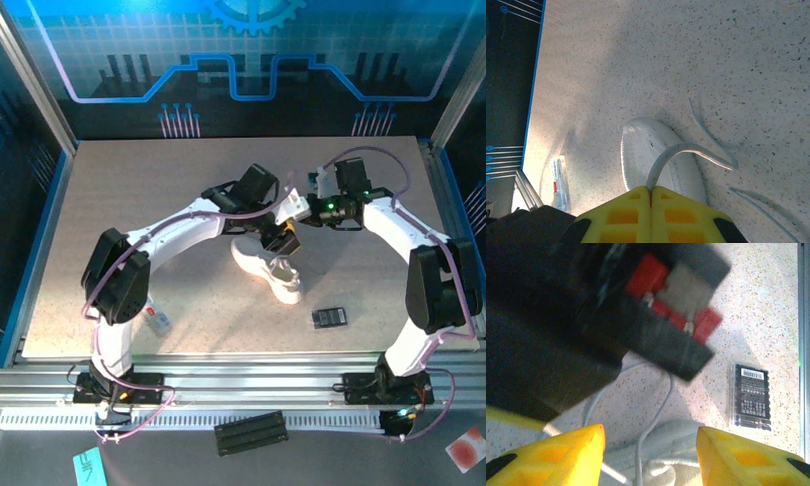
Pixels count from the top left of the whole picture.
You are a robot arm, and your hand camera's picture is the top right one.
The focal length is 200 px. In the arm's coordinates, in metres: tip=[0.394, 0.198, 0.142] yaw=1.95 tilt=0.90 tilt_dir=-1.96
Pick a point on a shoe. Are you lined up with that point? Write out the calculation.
Shoe: at (648, 151)
Where the gripper would land if lowered straight down: (742, 170)
Error right in the image ≈ -0.097 m
Error up in the image ≈ 0.018 m
Image right, in the arm's axes = (cos(yaw), sin(yaw)) = (cos(1.95), sin(1.95)) = (-0.370, 0.929)
Image up, in the arm's axes = (-sin(yaw), cos(yaw)) = (-0.929, -0.370)
Move = error right × image right + error up × image up = -0.097 × (-0.370, 0.929) + 0.018 × (-0.929, -0.370) = (0.019, -0.097) m
Goal = tip + move = (0.394, 0.198) + (0.019, -0.097) = (0.413, 0.101) m
Length of the move = √(0.019² + (-0.097)²) = 0.099 m
Lined up (within 0.02 m)? 0.099 ≥ 0.02, so no
